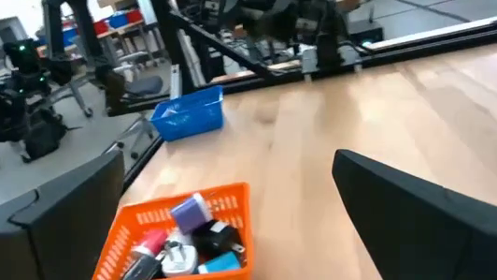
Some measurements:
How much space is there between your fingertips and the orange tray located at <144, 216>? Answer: 261 mm
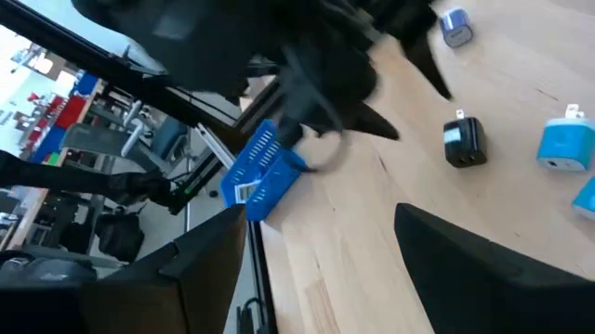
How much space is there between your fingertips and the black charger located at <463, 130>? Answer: 238 mm
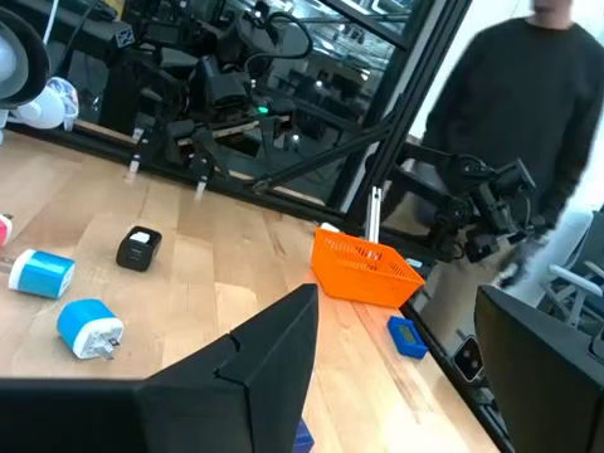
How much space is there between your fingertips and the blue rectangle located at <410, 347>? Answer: 424 mm
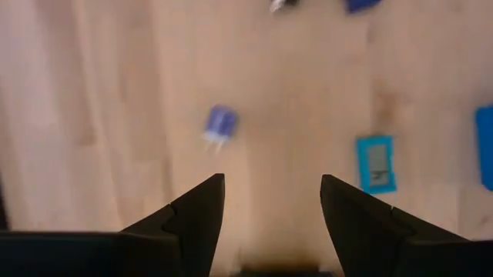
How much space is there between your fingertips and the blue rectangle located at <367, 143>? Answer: 213 mm
